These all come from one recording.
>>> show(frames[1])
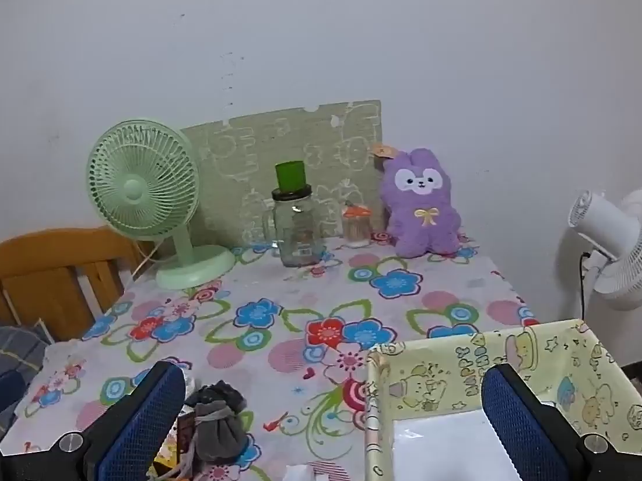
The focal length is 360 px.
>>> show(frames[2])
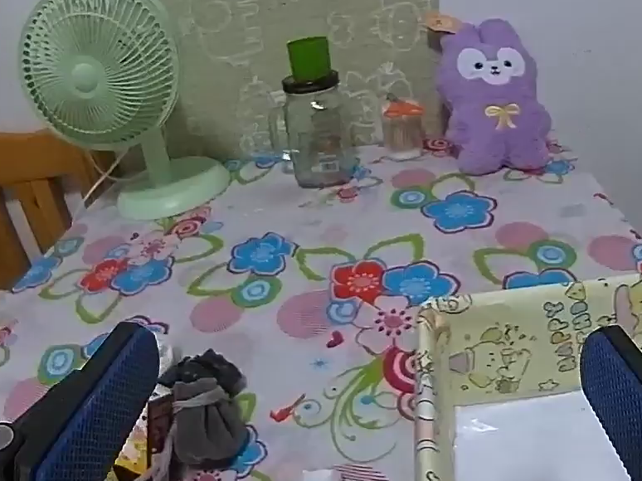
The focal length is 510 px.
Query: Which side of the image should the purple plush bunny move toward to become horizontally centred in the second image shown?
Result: left
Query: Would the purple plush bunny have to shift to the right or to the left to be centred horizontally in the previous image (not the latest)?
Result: left
